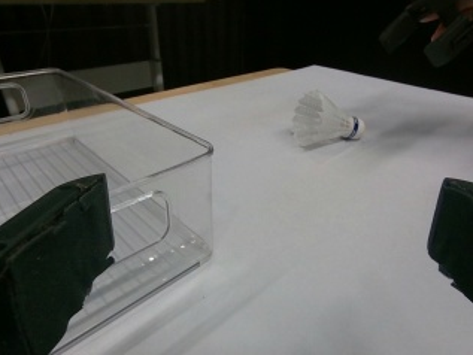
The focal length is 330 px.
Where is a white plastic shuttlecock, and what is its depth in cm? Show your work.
Location: (323, 123)
Edges: (324, 95), (330, 140)
Size in the image = sqrt((330 - 324)^2 + (140 - 95)^2) = 45 px
Actual size: about 4.9 cm
Distance = focal length * actual size / size in the image = 330 * 4.9 / 45 = 35.9 cm
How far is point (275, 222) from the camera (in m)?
0.246
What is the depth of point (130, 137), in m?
0.247
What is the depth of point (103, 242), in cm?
8.6
